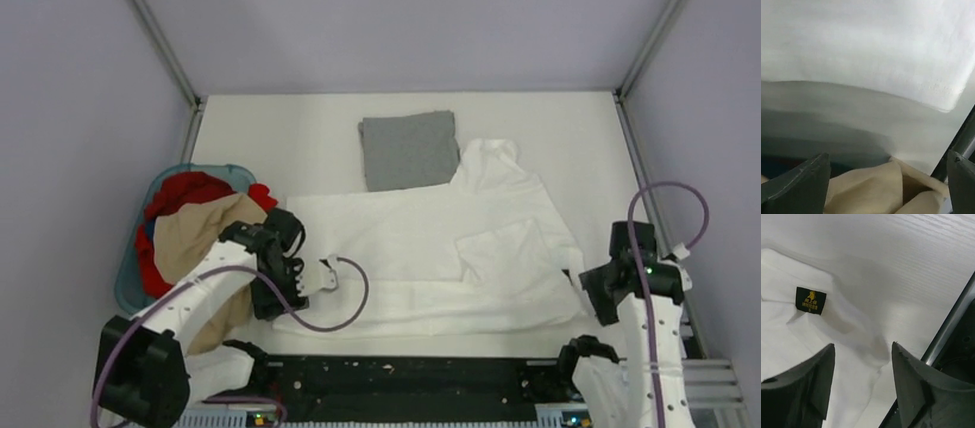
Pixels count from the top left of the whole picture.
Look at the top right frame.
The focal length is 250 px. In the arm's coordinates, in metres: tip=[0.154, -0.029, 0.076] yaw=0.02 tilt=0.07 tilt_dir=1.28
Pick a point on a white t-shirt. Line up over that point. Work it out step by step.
White t-shirt: pixel (857, 31)
Spot straight below the gripper: (885, 92)
Error right in the picture ≈ -0.017 m
Error up in the picture ≈ 0.050 m
Picture right, in the arm's axes = (cos(yaw), sin(yaw)) = (cos(0.02), sin(0.02)) = (1.000, 0.020)
Picture up, in the arm's axes = (-sin(yaw), cos(yaw)) = (-0.020, 1.000)
Move = error right × picture right + error up × picture up = -0.017 × (1.000, 0.020) + 0.050 × (-0.020, 1.000) = (-0.018, 0.050) m
Goal = tip + move = (0.154, -0.029) + (-0.018, 0.050) = (0.136, 0.021) m
Distance to move = √((-0.018)² + 0.050²) = 0.053 m
Lined up already (within 0.02 m)? 0.053 ≥ 0.02, so no
